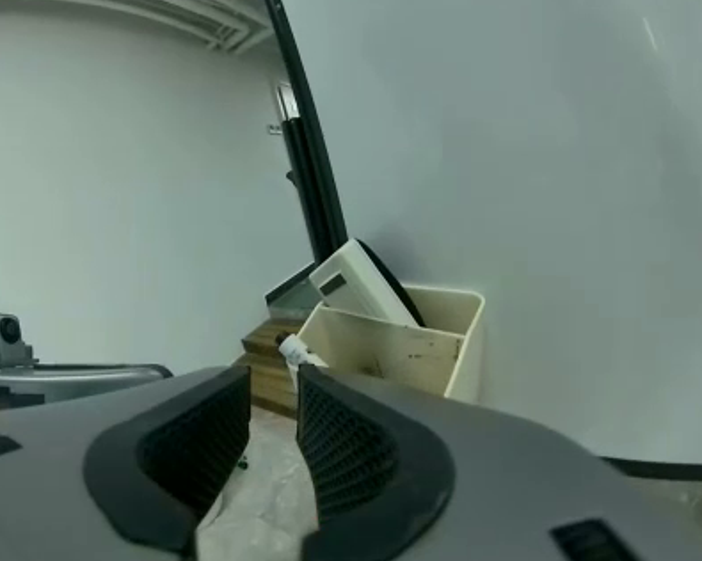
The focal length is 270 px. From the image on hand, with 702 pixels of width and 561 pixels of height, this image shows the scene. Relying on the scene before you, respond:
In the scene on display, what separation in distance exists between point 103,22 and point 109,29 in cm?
6.4

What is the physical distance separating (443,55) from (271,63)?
314.1cm

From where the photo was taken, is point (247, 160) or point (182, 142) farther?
point (247, 160)

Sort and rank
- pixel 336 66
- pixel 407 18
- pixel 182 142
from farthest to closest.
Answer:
pixel 182 142, pixel 336 66, pixel 407 18

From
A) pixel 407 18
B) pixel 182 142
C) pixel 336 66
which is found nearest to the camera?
pixel 407 18

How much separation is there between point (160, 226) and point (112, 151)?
51.0 cm

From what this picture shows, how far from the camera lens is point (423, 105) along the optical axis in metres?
0.170

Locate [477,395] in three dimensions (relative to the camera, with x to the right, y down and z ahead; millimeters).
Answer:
(114, 101, 238)

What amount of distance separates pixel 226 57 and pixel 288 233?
1.724m

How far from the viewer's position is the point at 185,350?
1.407 metres

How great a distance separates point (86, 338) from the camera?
871 mm

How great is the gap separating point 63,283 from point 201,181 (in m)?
1.068

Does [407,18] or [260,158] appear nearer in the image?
[407,18]

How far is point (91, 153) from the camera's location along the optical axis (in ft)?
2.749

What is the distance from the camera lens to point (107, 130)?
897 millimetres

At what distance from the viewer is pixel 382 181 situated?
0.214 meters

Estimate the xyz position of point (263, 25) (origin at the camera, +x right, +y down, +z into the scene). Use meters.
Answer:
(-0.577, -2.059, 1.520)

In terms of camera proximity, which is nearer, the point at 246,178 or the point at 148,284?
the point at 148,284

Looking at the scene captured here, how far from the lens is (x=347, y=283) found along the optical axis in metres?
0.212

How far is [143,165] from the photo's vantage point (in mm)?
1119

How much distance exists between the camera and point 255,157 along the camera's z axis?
200.0 centimetres

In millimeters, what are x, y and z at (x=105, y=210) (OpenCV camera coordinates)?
(-1203, -320, 946)

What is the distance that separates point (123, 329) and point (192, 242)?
2.206 feet
